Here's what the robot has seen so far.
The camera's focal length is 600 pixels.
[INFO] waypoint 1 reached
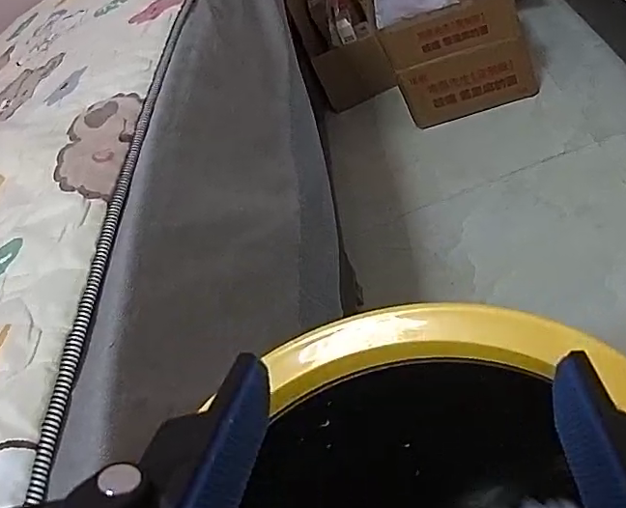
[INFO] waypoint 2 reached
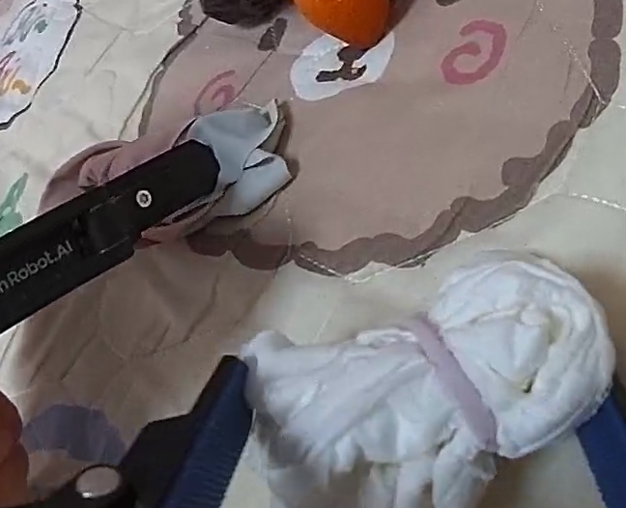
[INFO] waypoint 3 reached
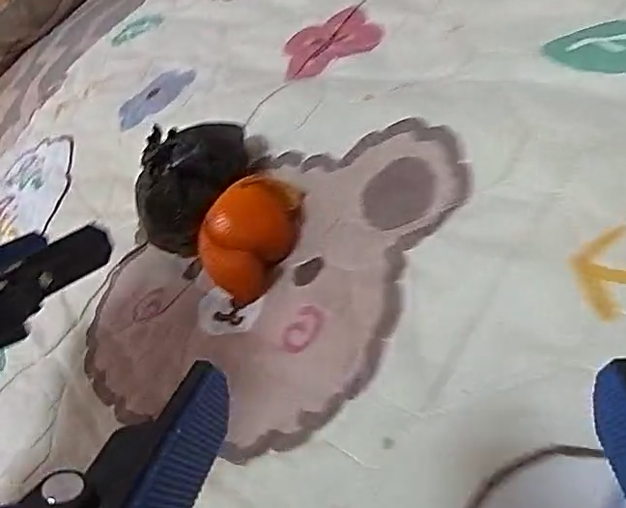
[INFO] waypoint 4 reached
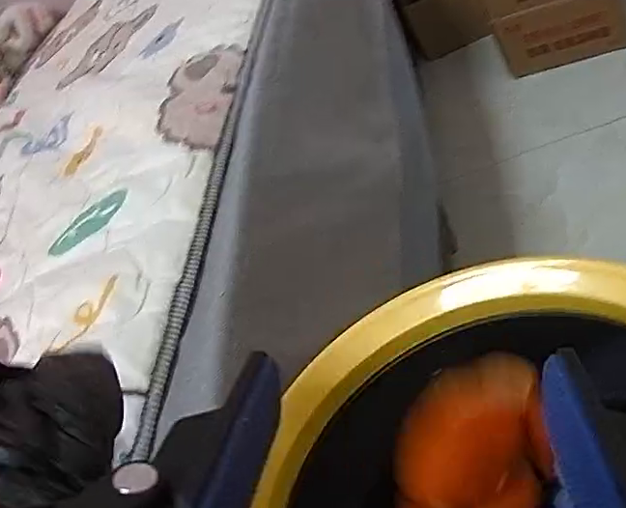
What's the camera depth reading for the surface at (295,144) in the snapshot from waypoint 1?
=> 31.5in
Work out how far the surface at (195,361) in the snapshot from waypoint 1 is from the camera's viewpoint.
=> 16.5in
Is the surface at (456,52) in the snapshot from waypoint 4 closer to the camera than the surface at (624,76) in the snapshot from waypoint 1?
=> no
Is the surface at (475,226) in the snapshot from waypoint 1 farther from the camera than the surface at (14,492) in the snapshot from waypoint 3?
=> yes
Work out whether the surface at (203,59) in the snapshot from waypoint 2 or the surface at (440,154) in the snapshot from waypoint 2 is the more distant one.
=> the surface at (203,59) in the snapshot from waypoint 2
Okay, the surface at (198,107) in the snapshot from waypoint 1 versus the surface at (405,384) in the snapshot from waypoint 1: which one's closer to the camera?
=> the surface at (405,384) in the snapshot from waypoint 1
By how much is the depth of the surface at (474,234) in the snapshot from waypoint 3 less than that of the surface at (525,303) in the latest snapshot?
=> 1.5in
